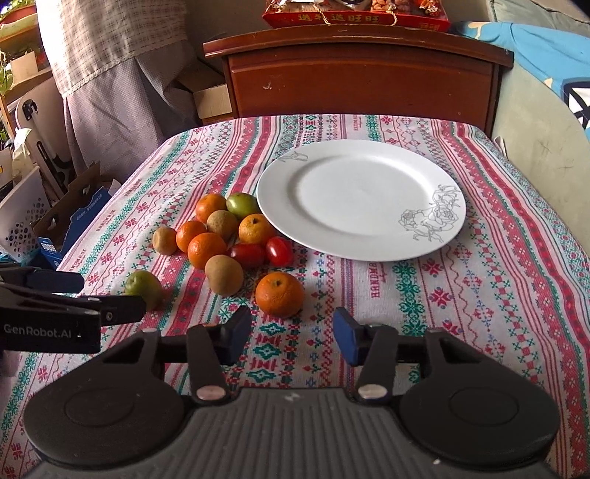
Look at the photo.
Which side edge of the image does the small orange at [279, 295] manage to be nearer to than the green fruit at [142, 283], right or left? Right
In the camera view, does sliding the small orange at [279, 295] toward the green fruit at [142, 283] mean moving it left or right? Left
